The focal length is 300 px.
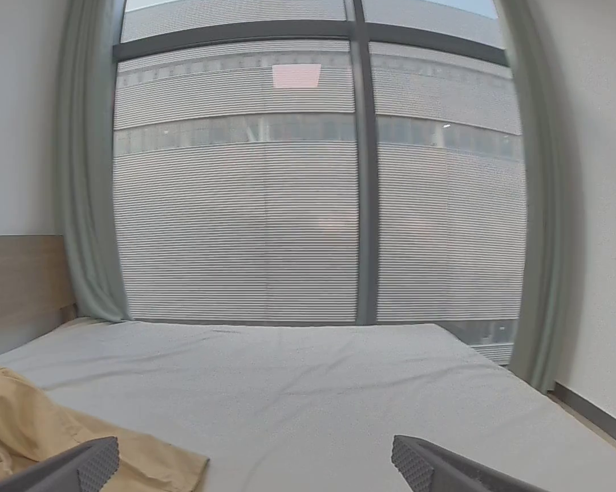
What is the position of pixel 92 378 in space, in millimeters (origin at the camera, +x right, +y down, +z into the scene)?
(-645, 389, 683)

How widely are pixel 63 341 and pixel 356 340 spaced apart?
1269 mm

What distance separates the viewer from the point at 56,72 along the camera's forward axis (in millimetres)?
1258

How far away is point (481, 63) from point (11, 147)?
2.575 m

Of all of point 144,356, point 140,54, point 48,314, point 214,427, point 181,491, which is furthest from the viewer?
point 140,54

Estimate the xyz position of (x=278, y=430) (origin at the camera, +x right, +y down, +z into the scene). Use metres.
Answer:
(-0.053, 0.397, 0.563)

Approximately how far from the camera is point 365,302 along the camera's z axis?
149.3cm

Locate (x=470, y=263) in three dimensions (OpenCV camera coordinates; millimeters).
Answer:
(879, 74, 1537)

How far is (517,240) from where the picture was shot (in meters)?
1.554

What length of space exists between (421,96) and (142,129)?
60.33 inches

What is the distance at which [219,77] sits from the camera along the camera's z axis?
1520 mm

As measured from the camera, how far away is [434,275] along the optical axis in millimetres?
1524

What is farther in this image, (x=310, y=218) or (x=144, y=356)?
(x=310, y=218)

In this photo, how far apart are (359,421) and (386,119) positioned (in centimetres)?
141.7

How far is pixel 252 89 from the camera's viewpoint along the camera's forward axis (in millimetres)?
1539

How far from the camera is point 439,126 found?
1.536m

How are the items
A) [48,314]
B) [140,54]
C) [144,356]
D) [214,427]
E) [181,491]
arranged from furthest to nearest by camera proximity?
[140,54]
[48,314]
[144,356]
[214,427]
[181,491]

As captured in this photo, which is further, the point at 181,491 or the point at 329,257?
the point at 329,257

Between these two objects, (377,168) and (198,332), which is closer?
(198,332)

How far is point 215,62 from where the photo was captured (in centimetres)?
151.7

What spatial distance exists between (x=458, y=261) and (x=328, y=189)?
784mm

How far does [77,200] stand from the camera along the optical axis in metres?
1.233

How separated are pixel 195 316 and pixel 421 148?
4.902ft
